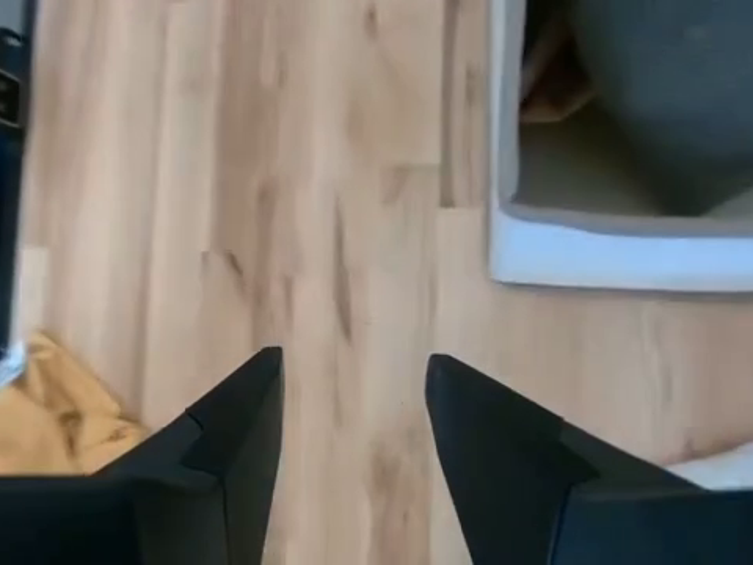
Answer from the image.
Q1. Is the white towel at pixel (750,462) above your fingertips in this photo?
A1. No.

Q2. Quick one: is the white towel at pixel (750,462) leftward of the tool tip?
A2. No.

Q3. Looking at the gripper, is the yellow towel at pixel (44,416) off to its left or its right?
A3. Left.

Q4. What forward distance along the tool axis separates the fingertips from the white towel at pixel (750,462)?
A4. 0.128 m.

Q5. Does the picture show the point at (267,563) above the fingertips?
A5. No.

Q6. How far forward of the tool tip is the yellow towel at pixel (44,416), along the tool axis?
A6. 0.218 m.

